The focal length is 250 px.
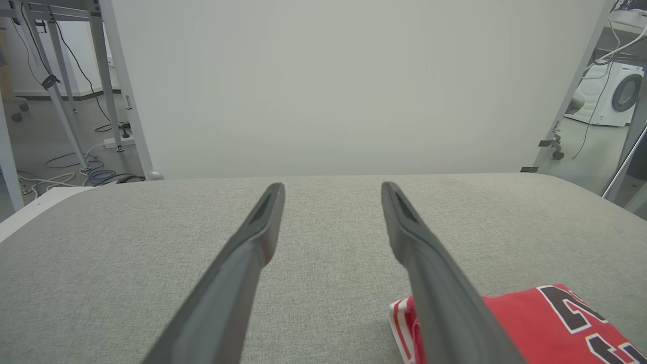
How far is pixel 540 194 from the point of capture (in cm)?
47.6

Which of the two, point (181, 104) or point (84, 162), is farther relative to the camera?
point (84, 162)

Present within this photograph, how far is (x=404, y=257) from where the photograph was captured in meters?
0.081

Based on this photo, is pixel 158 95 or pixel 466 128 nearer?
pixel 158 95

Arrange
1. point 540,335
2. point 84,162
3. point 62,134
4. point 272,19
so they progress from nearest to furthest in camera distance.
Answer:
point 540,335 → point 272,19 → point 84,162 → point 62,134

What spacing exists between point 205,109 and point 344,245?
1.768ft

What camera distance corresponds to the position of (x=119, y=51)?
563 mm

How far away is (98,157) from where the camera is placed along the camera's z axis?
4.391ft

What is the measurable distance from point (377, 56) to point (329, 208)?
43.0 centimetres

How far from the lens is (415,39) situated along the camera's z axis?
0.597 m

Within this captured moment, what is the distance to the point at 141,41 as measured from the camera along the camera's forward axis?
1.823ft

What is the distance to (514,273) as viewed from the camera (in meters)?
0.287

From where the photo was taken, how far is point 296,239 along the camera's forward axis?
12.46 inches

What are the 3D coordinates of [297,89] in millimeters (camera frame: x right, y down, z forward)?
(-68, -214, 636)

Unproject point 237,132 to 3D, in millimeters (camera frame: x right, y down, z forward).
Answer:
(-238, -110, 679)

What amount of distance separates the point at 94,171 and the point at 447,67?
1609 millimetres

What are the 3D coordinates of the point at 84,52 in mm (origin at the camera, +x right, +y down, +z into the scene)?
(-2122, -1058, 2065)

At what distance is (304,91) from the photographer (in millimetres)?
639

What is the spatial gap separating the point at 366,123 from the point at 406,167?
0.665 ft

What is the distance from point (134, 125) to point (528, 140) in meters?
1.154

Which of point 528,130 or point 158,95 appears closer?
point 158,95

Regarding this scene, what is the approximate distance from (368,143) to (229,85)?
0.407m

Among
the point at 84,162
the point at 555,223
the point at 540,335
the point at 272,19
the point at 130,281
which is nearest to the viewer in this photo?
the point at 540,335
